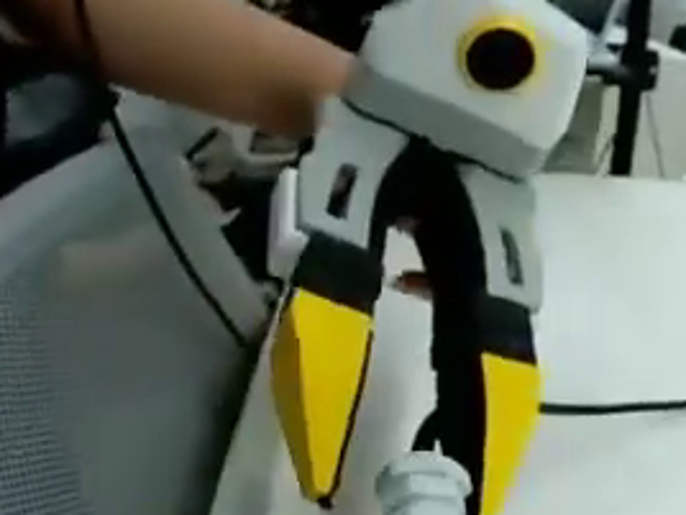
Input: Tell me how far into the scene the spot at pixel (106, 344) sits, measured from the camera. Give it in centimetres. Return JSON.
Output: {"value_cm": 26.8}
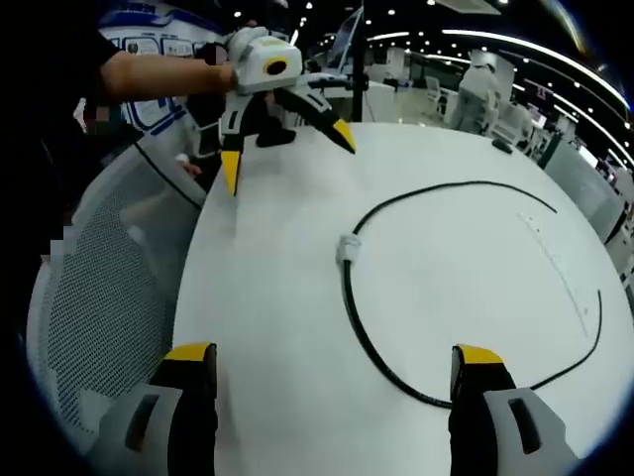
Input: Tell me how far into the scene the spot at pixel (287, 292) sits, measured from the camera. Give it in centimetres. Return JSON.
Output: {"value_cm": 20.3}
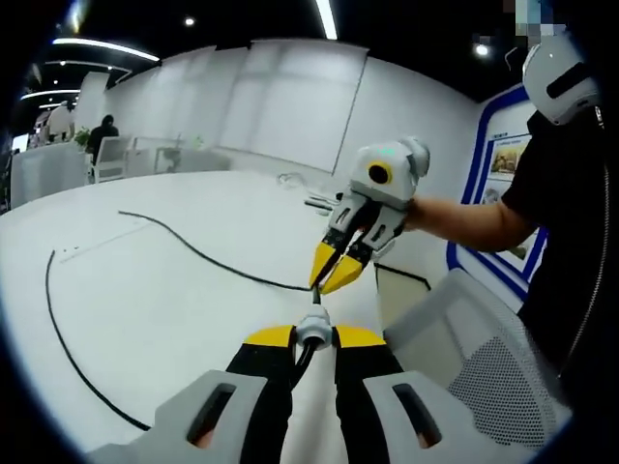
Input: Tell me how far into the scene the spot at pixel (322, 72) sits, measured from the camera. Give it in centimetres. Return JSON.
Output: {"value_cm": 196.8}
